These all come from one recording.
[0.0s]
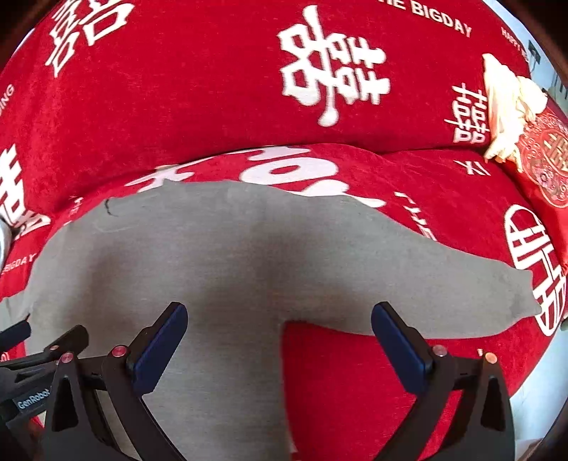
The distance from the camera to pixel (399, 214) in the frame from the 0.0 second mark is 26 cm.
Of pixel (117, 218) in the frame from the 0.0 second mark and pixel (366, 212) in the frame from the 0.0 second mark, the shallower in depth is pixel (366, 212) in the frame from the 0.0 second mark.
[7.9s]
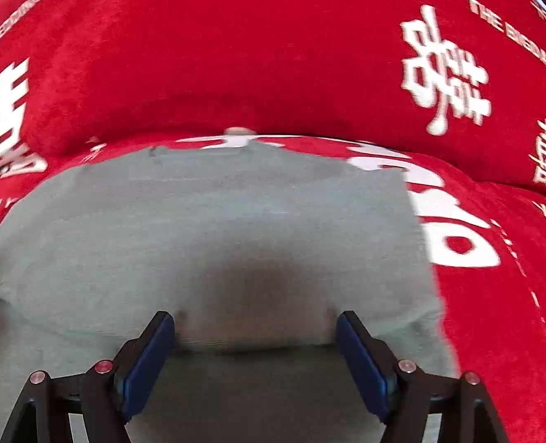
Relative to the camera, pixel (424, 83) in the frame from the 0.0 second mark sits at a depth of 25 cm.
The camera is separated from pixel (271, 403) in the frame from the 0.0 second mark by 13 cm.
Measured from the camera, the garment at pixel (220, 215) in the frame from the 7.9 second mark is 20 cm away.
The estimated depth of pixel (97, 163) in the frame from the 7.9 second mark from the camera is 28 cm.
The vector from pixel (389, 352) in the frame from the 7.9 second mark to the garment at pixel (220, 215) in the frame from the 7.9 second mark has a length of 16 cm.
